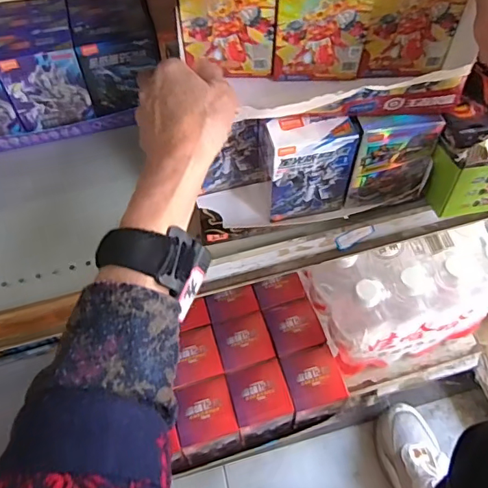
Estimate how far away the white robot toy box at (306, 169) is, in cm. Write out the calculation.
Edge pixels: (301, 116), (301, 218)
Actual span ≈ 9.1 cm
Span in pixels = 218 − 116 = 102 px
Focal length ≈ 480 px
Depth = focal length × actual span ÷ span in pixels = 480 × 9.1 ÷ 102 = 42.8 cm
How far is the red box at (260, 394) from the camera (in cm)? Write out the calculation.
Edge pixels: (249, 367), (269, 430)
Actual span ≈ 8.7 cm
Span in pixels = √((269 − 249)² + (430 − 367)²) = 66 px
Depth = focal length × actual span ÷ span in pixels = 480 × 8.7 ÷ 66 = 63.3 cm
